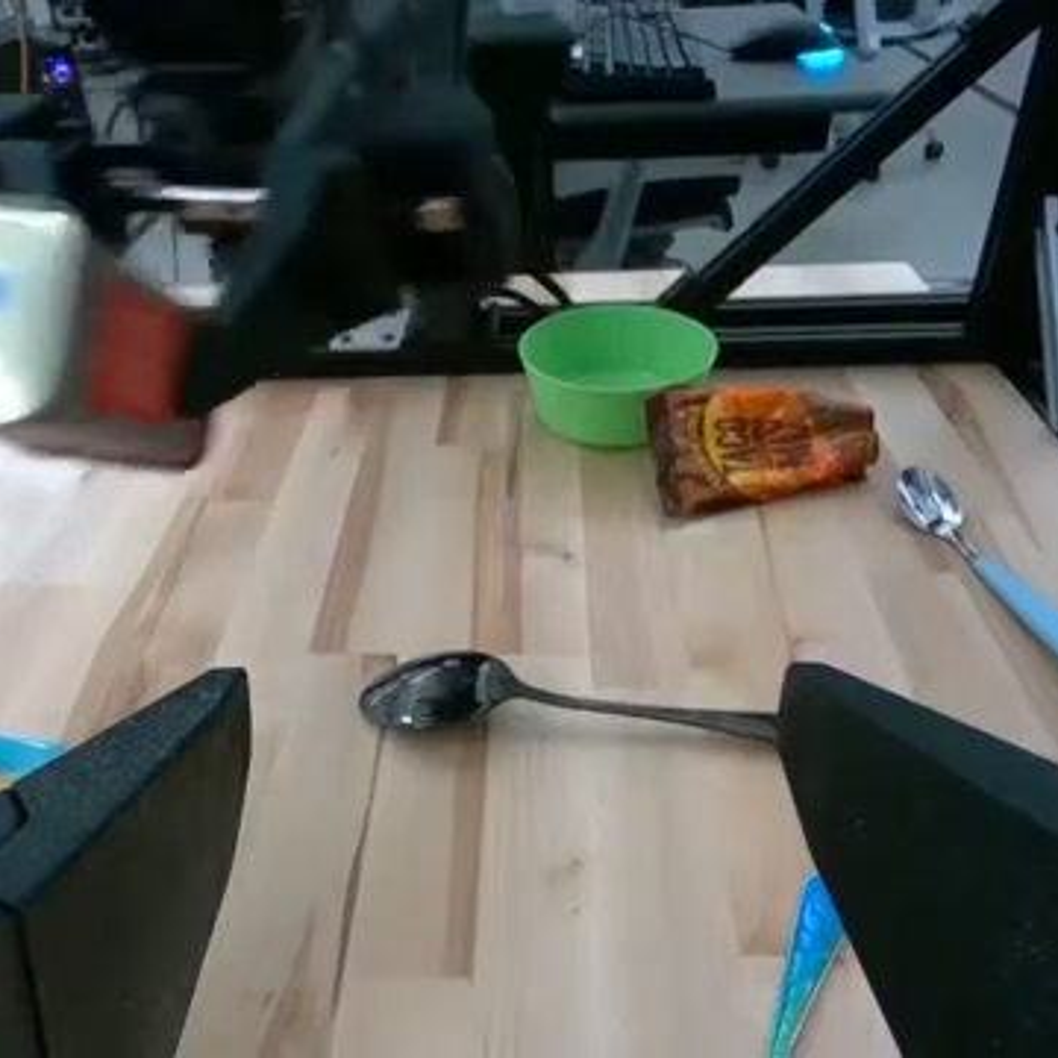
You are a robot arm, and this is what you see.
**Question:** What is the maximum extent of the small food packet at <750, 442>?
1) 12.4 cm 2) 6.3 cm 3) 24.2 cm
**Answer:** 1

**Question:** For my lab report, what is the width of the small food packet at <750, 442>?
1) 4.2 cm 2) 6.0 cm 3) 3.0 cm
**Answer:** 2

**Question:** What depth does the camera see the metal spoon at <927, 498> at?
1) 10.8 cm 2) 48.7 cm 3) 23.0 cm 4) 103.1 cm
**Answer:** 2

